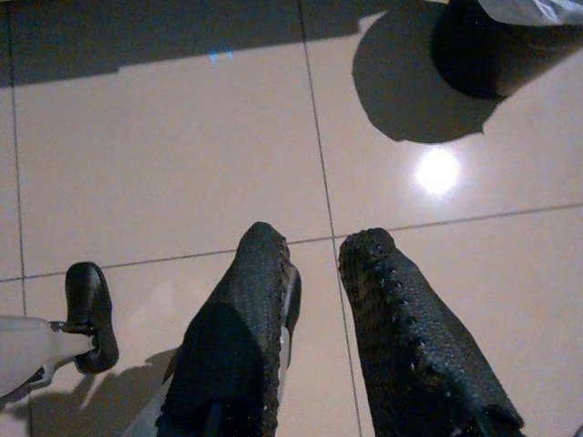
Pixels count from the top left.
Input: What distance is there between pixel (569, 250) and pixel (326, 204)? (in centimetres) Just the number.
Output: 45.1
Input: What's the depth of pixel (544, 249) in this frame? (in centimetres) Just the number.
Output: 67.1
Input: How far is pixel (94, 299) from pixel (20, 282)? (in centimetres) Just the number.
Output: 17.3
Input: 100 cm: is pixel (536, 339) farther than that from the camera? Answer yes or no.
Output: no
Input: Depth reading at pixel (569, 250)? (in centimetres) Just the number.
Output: 67.1
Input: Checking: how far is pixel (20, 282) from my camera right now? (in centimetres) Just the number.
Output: 67.0
